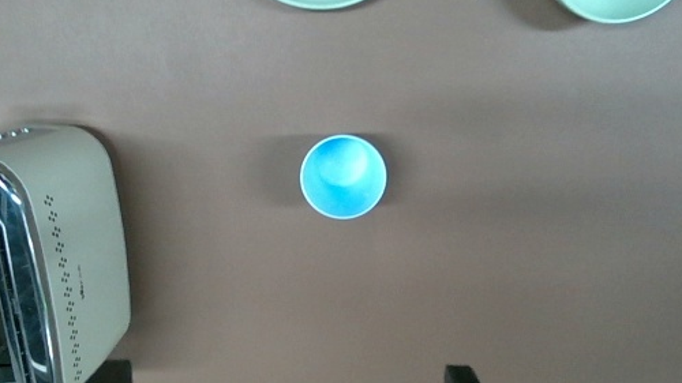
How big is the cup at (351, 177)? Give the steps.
True size ≈ 8.4 cm
Endpoints: (300, 177), (386, 177)
Apparent size = 386 − 300 = 86 px
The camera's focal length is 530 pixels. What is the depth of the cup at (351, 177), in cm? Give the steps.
Depth = focal length × true size ÷ apparent size = 530 × 8.4 ÷ 86 = 51.8 cm
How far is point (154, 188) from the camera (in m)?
0.567
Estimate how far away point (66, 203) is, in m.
0.444
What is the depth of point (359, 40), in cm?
52.6
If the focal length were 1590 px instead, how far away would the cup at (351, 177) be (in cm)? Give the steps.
Depth = focal length × true size ÷ apparent size = 1590 × 8.4 ÷ 86 = 155.3 cm
